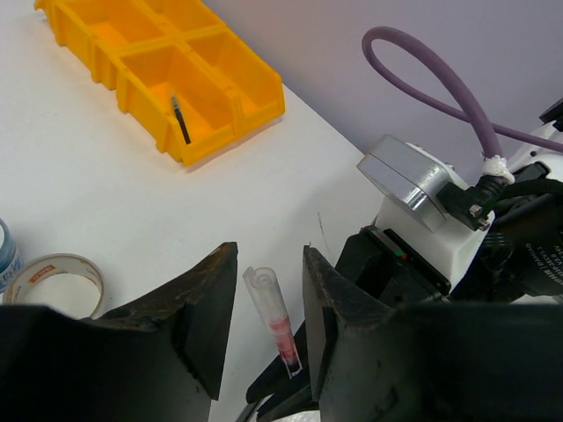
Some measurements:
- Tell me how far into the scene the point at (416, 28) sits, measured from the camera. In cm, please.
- Looking through the camera, the point at (416, 28) is about 57.4 centimetres away.
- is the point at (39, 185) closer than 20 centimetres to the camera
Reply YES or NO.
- NO.
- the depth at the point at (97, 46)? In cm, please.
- The camera's distance to the point at (97, 46) comes out to 47.7 centimetres.
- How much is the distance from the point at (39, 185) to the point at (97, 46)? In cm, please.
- The direct distance between the point at (39, 185) and the point at (97, 46) works out to 21.2 centimetres.
